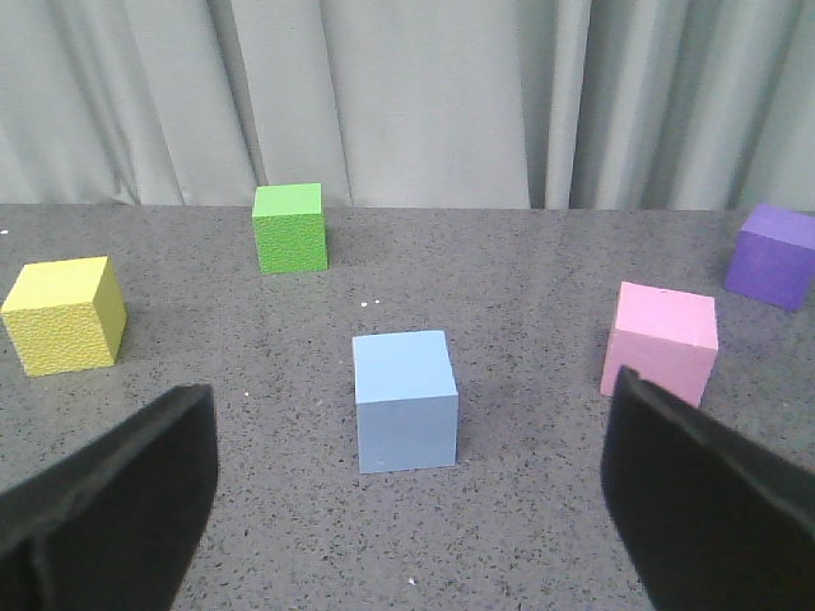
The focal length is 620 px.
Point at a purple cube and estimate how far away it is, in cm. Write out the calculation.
Pixel: (773, 260)
Edge pixels: (764, 300), (789, 210)
Apparent size = √((789 - 764)² + (300 - 210)²) = 93 px
True size ≈ 8.1 cm
Depth = focal length × true size / apparent size = 620 × 8.1 / 93 = 54.0 cm
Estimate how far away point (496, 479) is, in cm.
38.3
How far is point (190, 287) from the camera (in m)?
0.56
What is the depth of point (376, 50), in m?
0.61
